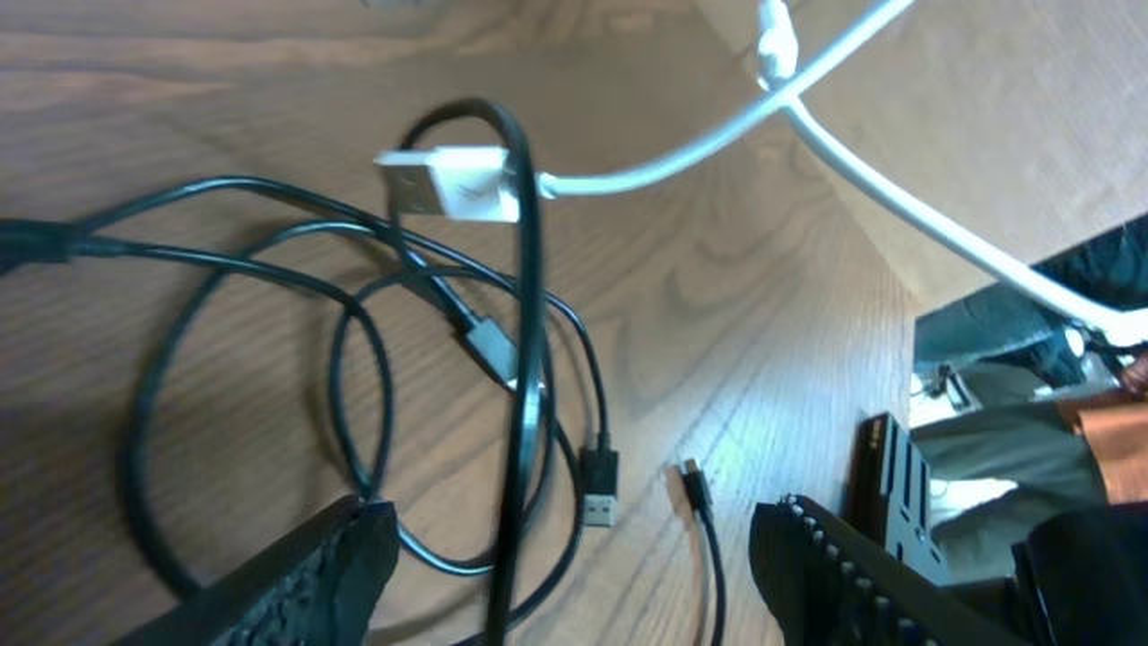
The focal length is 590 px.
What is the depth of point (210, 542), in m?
0.159
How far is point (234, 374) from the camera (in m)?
0.183
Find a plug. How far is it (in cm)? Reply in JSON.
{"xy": [600, 458], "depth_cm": 26.0}
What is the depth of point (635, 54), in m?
0.518
